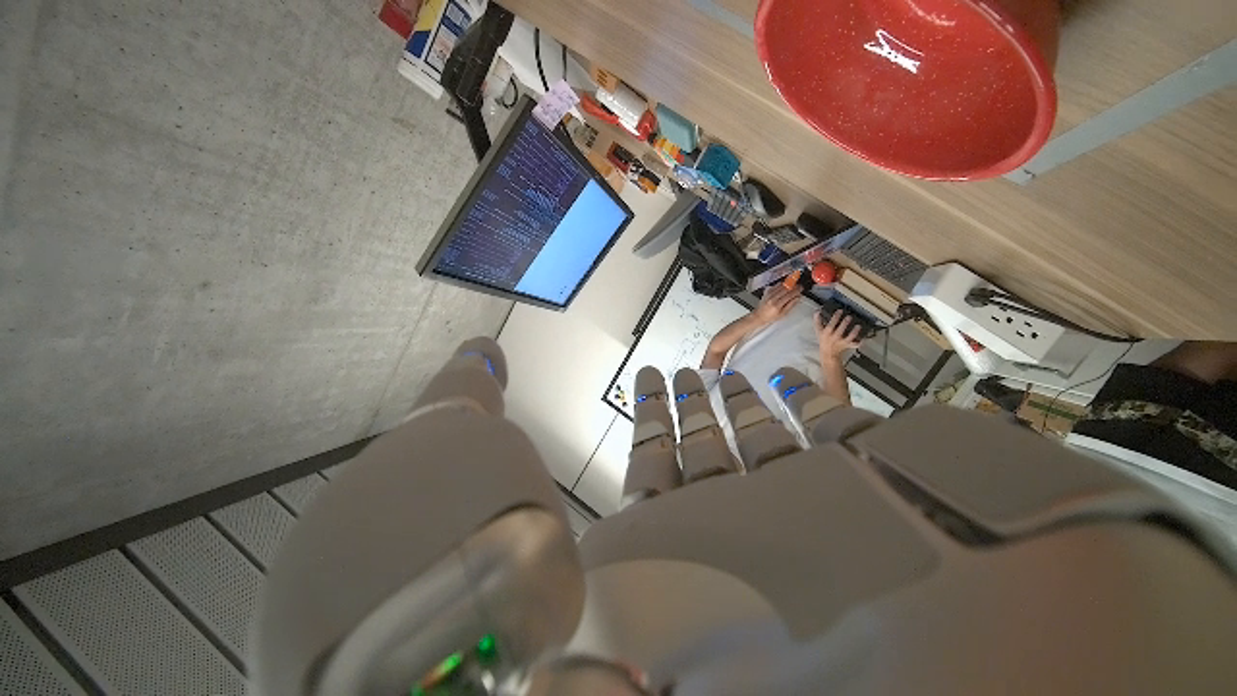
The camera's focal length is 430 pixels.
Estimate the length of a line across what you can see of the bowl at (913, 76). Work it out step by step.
True span ~ 15.8 cm
Edge pixels: (777, 89), (1054, 89)
Span in pixels = 1054 - 777 = 277 px
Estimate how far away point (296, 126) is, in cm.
108.3
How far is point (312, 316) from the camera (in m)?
1.431
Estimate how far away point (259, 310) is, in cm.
126.4
